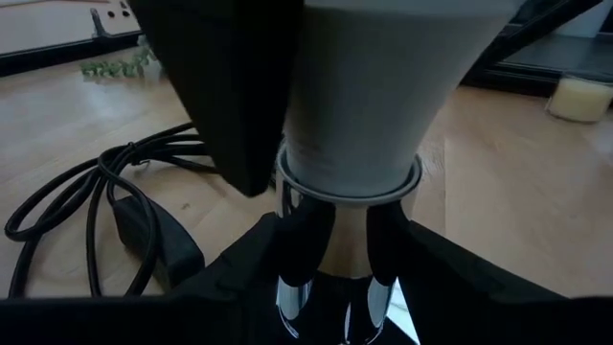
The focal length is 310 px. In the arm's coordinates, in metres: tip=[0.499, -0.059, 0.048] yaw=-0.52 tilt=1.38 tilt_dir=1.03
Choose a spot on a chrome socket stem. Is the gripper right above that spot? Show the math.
Chrome socket stem: pixel (341, 239)
Going straight down, the gripper lands at: (320, 313)
Offset right in the picture ≈ -0.004 m
Offset up in the picture ≈ -0.027 m, after correcting for the viewing angle (in raw pixels, the point is above the landing spot)
Picture right, in the arm's axes = (cos(yaw), sin(yaw)) = (cos(-0.52), sin(-0.52)) = (0.868, -0.497)
Picture up, in the arm's axes = (-sin(yaw), cos(yaw)) = (0.497, 0.868)
Move = offset right * picture right + offset up * picture up = -0.004 * (0.868, -0.497) + (-0.027) * (0.497, 0.868) = (-0.017, -0.021) m
Target = tip + move = (0.499, -0.059) + (-0.017, -0.021) = (0.482, -0.080) m
Distance to move = sqrt((-0.017)^2 + (-0.021)^2) = 0.027 m
Lined up (within 0.02 m)? 0.027 >= 0.02, so no
